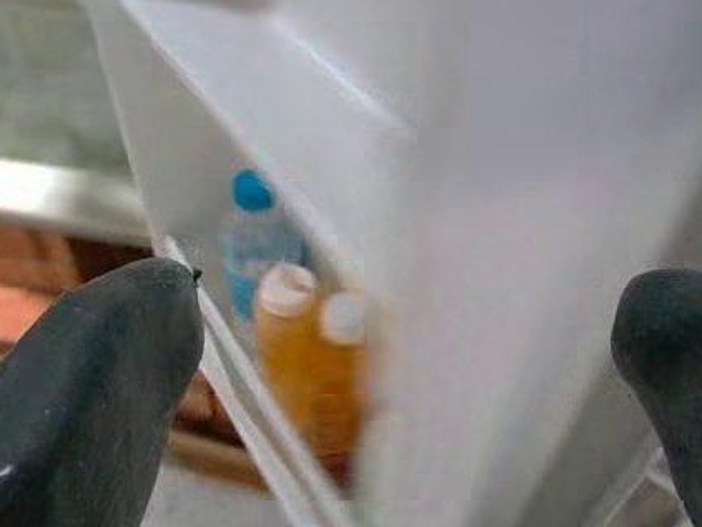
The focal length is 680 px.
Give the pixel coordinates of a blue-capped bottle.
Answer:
(252, 250)

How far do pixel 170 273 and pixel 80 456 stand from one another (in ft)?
0.119

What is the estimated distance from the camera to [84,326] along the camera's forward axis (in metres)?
0.073

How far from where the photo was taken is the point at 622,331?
0.100m

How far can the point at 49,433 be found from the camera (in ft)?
0.201

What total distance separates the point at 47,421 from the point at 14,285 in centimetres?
106.8

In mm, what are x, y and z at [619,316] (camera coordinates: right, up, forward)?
(40, -8, 100)

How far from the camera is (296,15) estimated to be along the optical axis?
1.413ft

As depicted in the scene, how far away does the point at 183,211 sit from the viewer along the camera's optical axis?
22.47 inches

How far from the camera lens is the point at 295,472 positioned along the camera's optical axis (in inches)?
16.38

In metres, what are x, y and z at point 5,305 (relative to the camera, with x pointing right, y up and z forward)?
(-0.508, -0.062, 1.002)

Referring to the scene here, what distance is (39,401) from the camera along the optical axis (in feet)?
0.207

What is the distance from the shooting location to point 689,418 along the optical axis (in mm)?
86

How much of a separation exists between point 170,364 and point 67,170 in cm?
91.3
